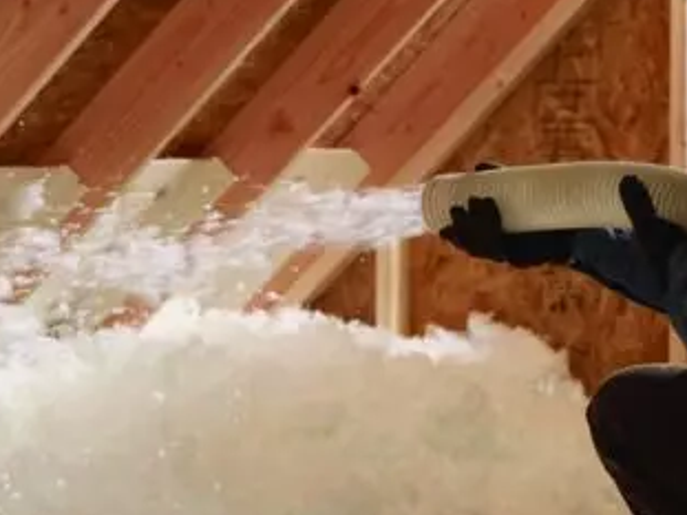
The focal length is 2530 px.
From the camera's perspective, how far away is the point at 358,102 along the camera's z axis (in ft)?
17.7

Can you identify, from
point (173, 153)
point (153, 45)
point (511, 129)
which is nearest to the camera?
point (153, 45)

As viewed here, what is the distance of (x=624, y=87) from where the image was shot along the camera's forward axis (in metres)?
5.61

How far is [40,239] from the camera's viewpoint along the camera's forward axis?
4231 millimetres

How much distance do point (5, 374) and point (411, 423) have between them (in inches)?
32.5

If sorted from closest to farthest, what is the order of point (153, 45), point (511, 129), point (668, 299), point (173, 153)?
point (668, 299), point (153, 45), point (173, 153), point (511, 129)

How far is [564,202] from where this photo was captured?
7.08ft

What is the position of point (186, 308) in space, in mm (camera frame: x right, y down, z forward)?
(-326, 106, 5256)

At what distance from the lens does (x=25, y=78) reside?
3486 mm

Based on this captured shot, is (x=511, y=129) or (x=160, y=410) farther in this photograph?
(x=511, y=129)

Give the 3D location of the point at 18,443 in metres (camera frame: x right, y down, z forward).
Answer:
(-0.59, 0.34, 4.62)

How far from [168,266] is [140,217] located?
0.45 m

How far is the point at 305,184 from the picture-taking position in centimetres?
527

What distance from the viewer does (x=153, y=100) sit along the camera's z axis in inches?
158

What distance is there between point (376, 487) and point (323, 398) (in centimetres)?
36

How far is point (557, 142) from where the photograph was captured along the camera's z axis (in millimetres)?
5697

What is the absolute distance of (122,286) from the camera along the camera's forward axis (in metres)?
4.93

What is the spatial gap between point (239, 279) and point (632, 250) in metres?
3.36

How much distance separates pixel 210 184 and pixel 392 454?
632 mm

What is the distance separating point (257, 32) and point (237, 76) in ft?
2.35

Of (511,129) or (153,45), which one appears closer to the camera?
(153,45)

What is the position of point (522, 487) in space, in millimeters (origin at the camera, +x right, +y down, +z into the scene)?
(341, 439, 4863)
